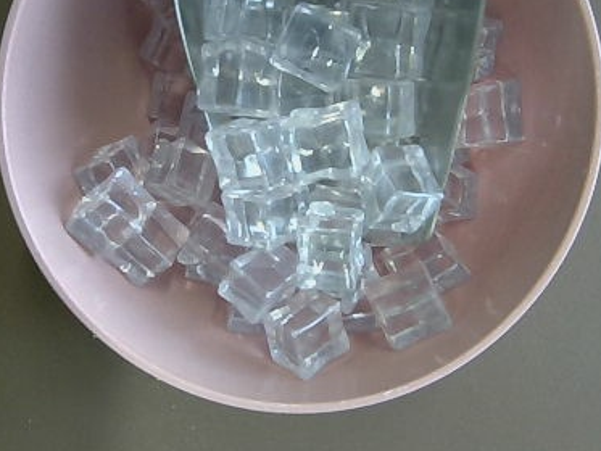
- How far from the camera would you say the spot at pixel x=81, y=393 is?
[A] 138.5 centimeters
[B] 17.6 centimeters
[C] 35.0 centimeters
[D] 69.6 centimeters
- C
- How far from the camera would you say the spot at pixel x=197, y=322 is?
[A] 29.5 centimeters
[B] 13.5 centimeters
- A
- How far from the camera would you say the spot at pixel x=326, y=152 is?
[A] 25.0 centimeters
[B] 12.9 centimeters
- A
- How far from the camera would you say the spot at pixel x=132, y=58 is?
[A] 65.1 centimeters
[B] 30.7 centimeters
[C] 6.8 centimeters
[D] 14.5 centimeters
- B
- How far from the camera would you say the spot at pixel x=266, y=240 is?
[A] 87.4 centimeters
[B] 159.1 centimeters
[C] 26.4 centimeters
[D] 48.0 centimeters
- C
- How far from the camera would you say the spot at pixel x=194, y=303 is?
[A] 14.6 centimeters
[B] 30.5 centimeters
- B
